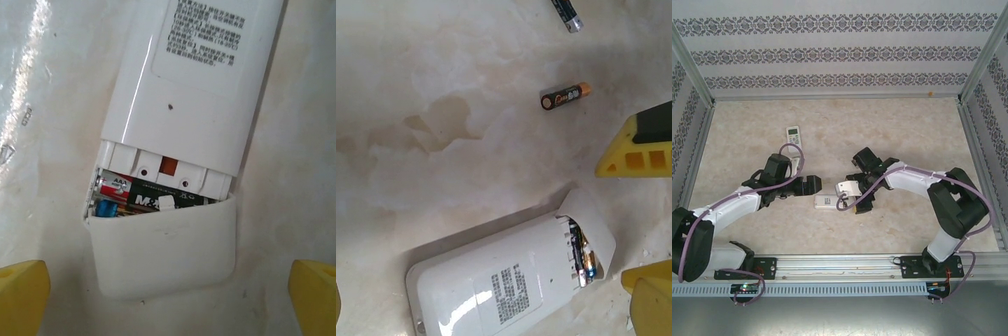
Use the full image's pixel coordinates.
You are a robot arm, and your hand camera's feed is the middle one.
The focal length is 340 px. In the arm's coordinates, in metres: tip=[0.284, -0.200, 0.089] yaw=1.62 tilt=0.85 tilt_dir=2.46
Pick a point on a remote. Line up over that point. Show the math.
Remote: pixel (496, 295)
Spot straight below the gripper: (385, 262)
Error right in the picture ≈ 0.049 m
Error up in the picture ≈ -0.017 m
Picture right, in the arm's axes = (cos(yaw), sin(yaw)) = (cos(1.62), sin(1.62)) = (-0.049, 0.999)
Picture up, in the arm's axes = (-sin(yaw), cos(yaw)) = (-0.999, -0.049)
Move = error right × picture right + error up × picture up = 0.049 × (-0.049, 0.999) + (-0.017) × (-0.999, -0.049) = (0.015, 0.050) m
Target = tip + move = (0.284, -0.200) + (0.015, 0.050) = (0.299, -0.150) m
Distance to move = √(0.015² + 0.050²) = 0.052 m
Lined up before moving (within 0.02 m)? 0.052 ≥ 0.02, so no
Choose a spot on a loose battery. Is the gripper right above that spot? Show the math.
Loose battery: pixel (564, 98)
Spot straight below the gripper: (385, 262)
Error right in the picture ≈ 0.109 m
Error up in the picture ≈ 0.099 m
Picture right, in the arm's axes = (cos(yaw), sin(yaw)) = (cos(1.62), sin(1.62)) = (-0.049, 0.999)
Picture up, in the arm's axes = (-sin(yaw), cos(yaw)) = (-0.999, -0.049)
Move = error right × picture right + error up × picture up = 0.109 × (-0.049, 0.999) + 0.099 × (-0.999, -0.049) = (-0.104, 0.104) m
Target = tip + move = (0.284, -0.200) + (-0.104, 0.104) = (0.180, -0.096) m
Distance to move = √((-0.104)² + 0.104²) = 0.147 m
Lined up (within 0.02 m)? 0.147 ≥ 0.02, so no
